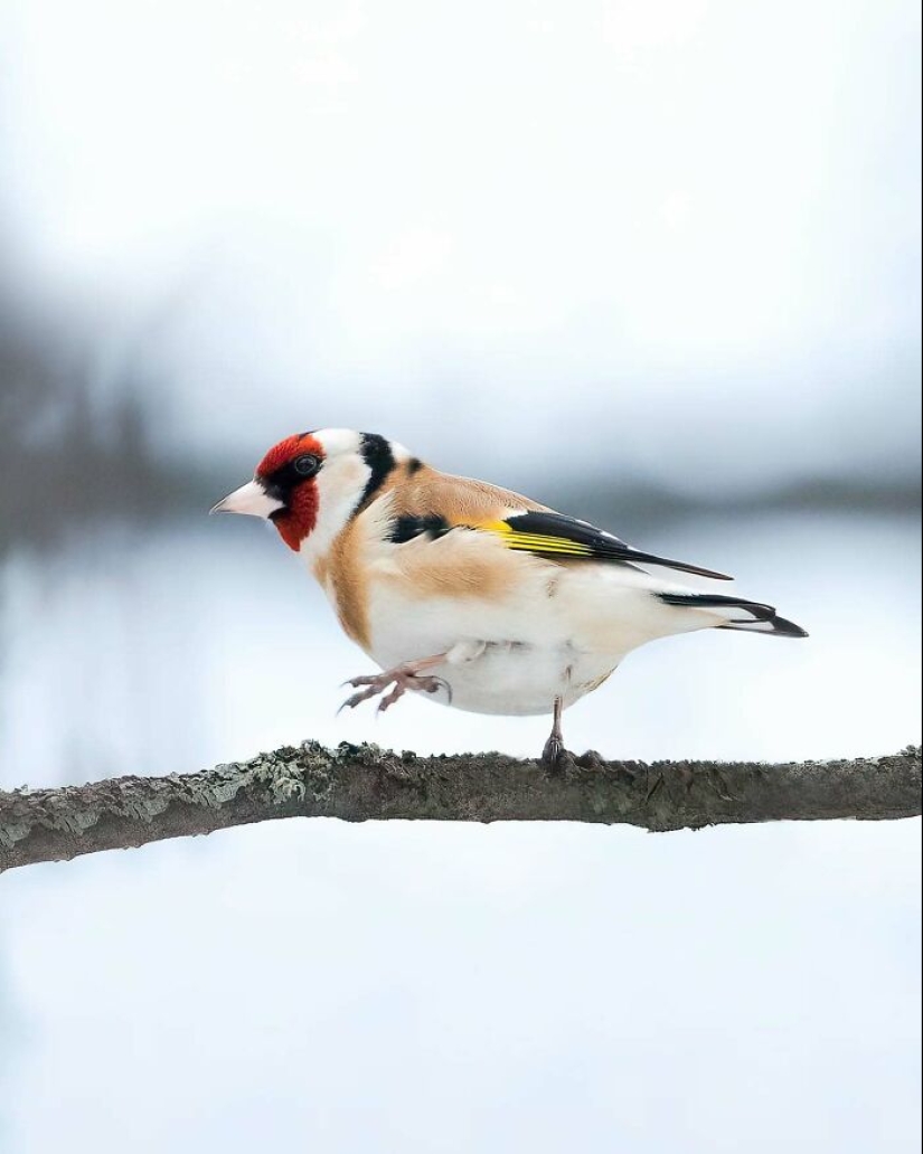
Quick check: width of the bird located at (x=474, y=580)? Tell me briefly.

I'd estimate 44 mm.

How far is the bird located at (x=474, y=580) from where the picture was taken? Tell me briefly.

The camera is 425 mm from the bird located at (x=474, y=580).

Along its longest axis, how long is the bird located at (x=474, y=580)? Tell me briefly.

Somewhere around 120 mm.

